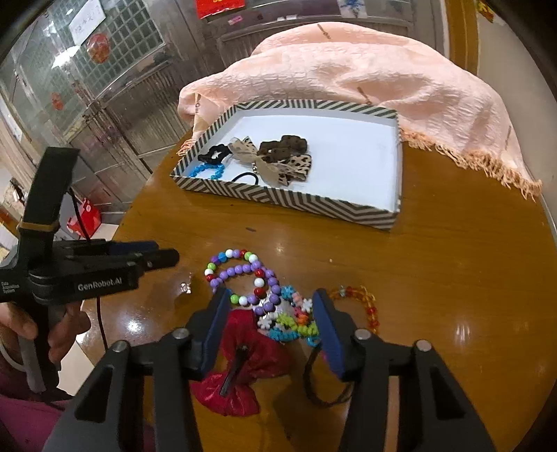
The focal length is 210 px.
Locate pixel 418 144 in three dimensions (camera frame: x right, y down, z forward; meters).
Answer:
(0.246, -0.153, 0.263)

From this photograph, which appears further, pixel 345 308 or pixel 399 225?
pixel 399 225

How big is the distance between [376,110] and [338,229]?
237mm

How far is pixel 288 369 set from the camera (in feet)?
0.532

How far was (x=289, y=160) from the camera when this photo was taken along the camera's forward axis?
0.946 feet

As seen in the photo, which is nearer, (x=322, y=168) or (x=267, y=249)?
(x=267, y=249)

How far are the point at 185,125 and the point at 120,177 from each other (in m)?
0.916

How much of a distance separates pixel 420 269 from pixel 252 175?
9.97 inches

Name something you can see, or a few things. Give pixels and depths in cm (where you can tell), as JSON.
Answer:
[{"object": "red bow", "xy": [243, 365], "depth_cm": 16.1}, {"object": "round wooden table", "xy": [435, 277], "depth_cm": 16.7}, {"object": "flower-bead bracelet", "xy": [292, 323]}, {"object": "peach fringed scarf", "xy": [348, 69], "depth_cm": 29.9}, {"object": "purple bead bracelet", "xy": [259, 281]}, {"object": "amber bracelet", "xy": [365, 302]}]

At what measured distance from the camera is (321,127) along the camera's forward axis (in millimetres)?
328

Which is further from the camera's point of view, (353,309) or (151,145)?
(151,145)

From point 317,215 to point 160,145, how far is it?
110.8cm

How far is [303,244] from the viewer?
0.752 ft

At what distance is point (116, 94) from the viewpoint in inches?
26.74

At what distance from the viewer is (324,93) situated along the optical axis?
317 millimetres

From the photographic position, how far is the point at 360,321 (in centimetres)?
17.1

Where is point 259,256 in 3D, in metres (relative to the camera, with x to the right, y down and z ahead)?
(-0.011, 0.021, 0.235)

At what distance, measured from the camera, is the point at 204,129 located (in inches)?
15.37
